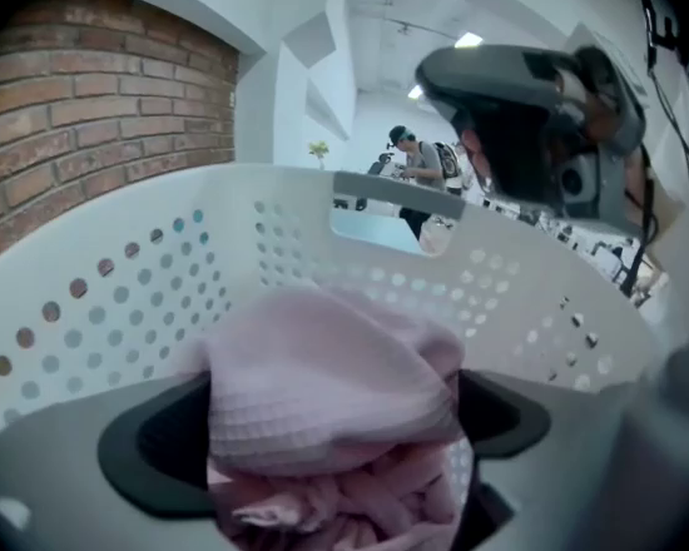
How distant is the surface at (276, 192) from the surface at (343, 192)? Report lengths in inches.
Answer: Roughly 2.0 in in a straight line.
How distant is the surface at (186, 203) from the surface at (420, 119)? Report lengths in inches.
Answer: Roughly 236.2 in in a straight line.
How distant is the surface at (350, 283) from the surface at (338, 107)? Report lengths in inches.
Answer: Roughly 114.4 in in a straight line.
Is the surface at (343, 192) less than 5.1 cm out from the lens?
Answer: no
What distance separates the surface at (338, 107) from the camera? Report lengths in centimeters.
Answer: Around 201.5 cm.
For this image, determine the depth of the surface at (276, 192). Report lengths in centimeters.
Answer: It's 12.5 cm away.
